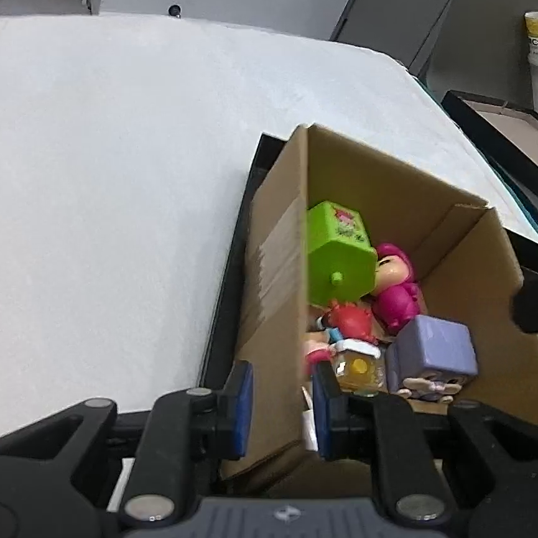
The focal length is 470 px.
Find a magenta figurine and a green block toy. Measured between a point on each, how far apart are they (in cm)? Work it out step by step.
Magenta figurine: pixel (395, 288), depth ~ 30.7 cm
Green block toy: pixel (340, 252), depth ~ 28.2 cm
Difference in the image plane ~ 4.7 cm
Depth difference = 30.7 - 28.2 = 2.5 cm
Straight-line distance = sqrt(difference in the image plane**2 + depth difference**2) = sqrt(4.7**2 + 2.5**2) = 5.3 cm
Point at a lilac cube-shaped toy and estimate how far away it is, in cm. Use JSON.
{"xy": [433, 356], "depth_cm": 26.1}
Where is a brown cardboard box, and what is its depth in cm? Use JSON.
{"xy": [458, 247], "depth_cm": 33.1}
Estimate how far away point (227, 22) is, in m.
1.471
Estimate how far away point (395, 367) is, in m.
0.284
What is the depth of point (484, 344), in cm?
27.4
